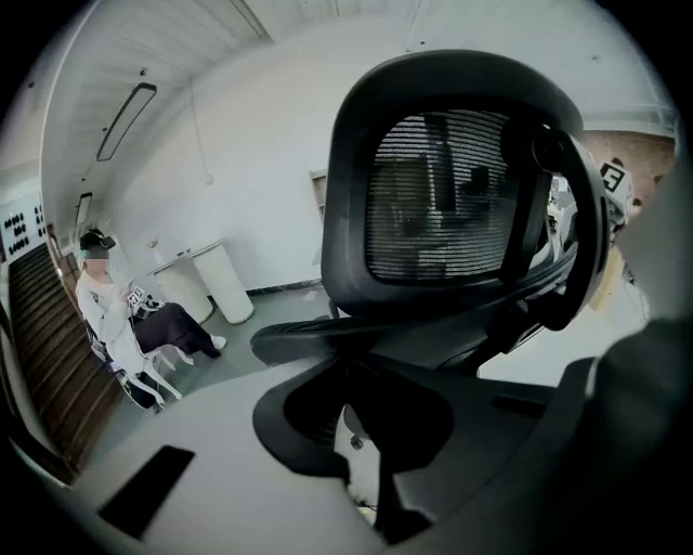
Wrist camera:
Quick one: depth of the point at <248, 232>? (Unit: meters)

Looking through the camera, the point at <248, 232> is about 1.43 meters away.

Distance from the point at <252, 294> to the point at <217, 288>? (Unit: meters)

The point at <252, 294> lies at a distance from the point at <217, 288> of about 0.57 meters.

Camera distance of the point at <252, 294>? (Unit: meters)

The distance between the lens and the point at <252, 294> is 1.76 meters.

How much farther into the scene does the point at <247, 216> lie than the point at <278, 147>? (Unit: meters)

The depth of the point at <247, 216> exceeds that of the point at <278, 147> by 0.27 meters.

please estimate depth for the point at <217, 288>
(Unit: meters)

The point at <217, 288> appears at a camera distance of 1.20 meters.

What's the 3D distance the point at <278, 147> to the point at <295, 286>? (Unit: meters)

As the crow flies, the point at <278, 147> to the point at <295, 286> is 1.31 meters.

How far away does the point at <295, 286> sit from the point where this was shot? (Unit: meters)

The depth of the point at <295, 286> is 1.69 meters.

